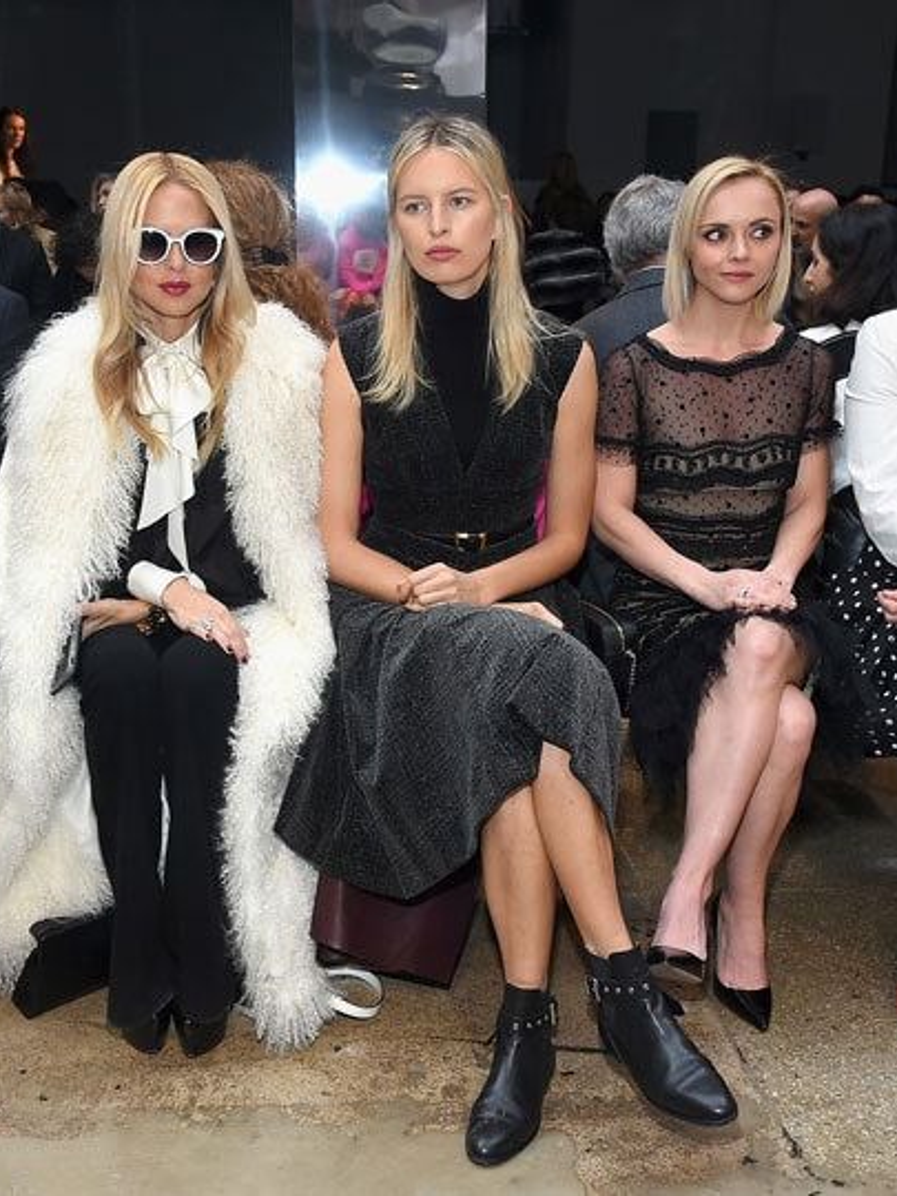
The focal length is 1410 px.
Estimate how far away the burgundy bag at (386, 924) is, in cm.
282.6
